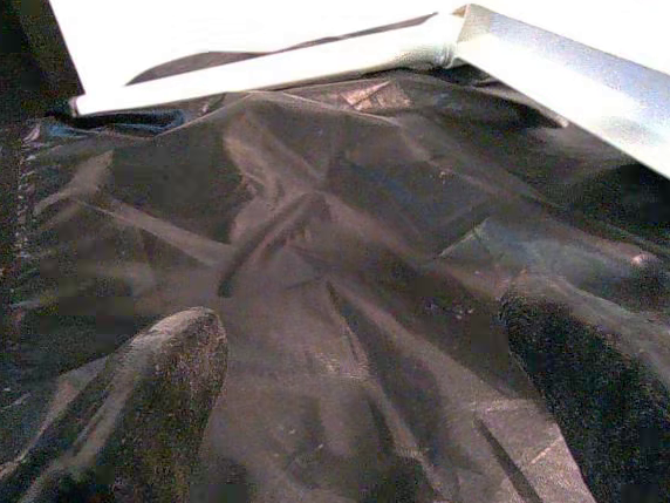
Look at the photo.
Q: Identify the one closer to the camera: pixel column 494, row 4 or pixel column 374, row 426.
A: It looks like pixel column 374, row 426 is nearer.
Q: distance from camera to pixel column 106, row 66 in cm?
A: Roughly 48.6cm from the viewpoint.
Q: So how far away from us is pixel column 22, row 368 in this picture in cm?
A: It's roughly 20.7cm from the lens.
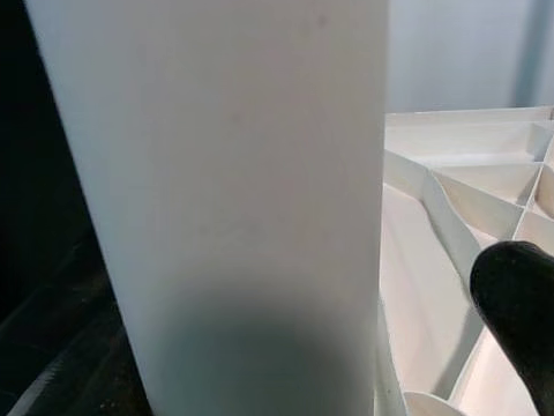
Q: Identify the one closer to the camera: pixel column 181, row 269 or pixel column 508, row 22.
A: It looks like pixel column 181, row 269 is nearer.
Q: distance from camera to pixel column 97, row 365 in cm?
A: Roughly 6.2cm from the viewpoint.
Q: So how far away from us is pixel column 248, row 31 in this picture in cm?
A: It's roughly 4.8cm from the lens.
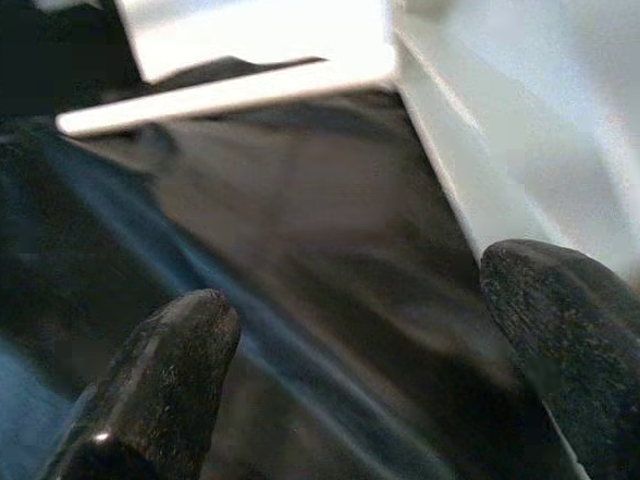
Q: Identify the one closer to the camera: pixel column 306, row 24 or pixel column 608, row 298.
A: It looks like pixel column 608, row 298 is nearer.
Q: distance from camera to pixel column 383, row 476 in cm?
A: Roughly 14.1cm from the viewpoint.
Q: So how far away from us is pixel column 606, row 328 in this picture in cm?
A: It's roughly 6.4cm from the lens.
